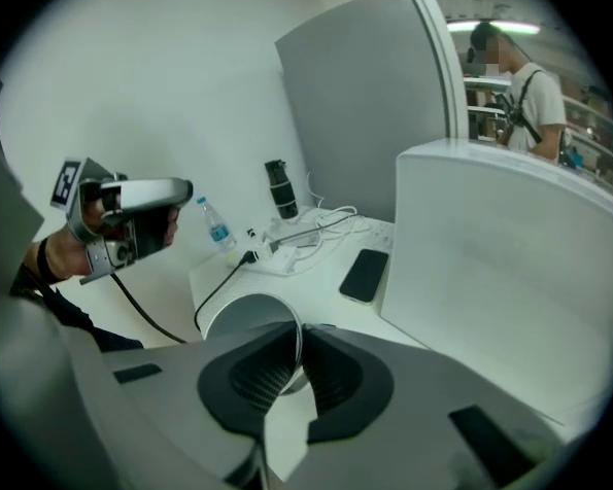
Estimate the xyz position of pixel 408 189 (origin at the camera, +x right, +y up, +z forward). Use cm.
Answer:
(8.6, 4.6, 11.5)

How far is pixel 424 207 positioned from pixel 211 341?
174 mm

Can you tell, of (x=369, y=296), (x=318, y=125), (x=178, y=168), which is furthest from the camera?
(x=318, y=125)

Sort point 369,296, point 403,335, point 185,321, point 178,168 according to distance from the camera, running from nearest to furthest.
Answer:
point 403,335, point 369,296, point 178,168, point 185,321

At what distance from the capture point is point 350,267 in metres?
0.36

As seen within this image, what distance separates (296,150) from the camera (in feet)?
2.12

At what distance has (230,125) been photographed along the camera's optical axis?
449 millimetres

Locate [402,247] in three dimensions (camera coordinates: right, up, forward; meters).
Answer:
(0.100, -0.002, 0.149)

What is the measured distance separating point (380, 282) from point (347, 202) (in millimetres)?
400

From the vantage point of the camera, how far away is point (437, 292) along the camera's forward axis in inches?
5.37

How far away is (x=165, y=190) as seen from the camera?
129 millimetres

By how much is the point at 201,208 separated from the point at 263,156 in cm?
31.5

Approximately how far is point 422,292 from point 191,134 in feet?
2.33

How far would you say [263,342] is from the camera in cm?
7.2

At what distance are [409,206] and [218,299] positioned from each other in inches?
17.37

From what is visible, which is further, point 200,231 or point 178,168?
point 200,231

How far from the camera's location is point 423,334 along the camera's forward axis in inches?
6.96

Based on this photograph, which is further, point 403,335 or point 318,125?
point 318,125

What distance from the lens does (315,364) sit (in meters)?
0.09

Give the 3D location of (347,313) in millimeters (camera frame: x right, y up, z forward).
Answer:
(76, -125, 266)

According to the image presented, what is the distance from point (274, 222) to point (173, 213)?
372 millimetres

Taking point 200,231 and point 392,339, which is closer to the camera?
point 392,339

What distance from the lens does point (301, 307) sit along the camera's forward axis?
0.990ft
